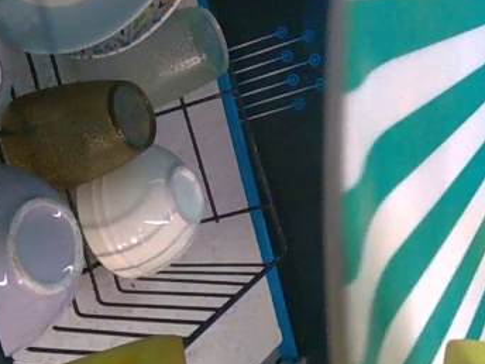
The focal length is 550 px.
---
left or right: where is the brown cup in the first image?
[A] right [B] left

B

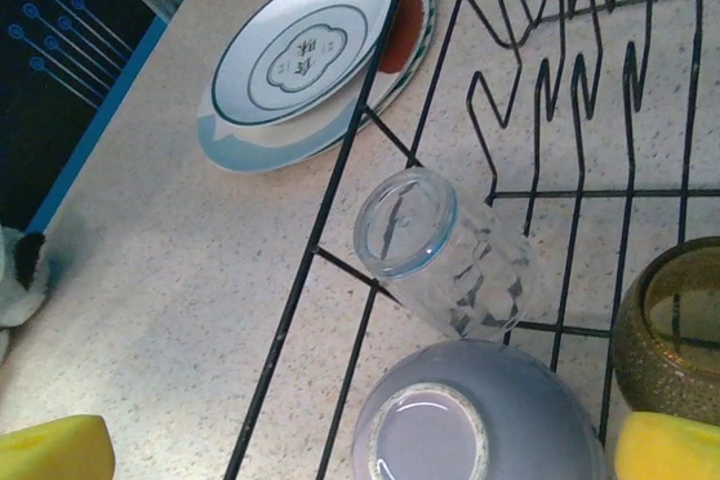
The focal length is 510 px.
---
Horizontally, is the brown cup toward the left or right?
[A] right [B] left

A

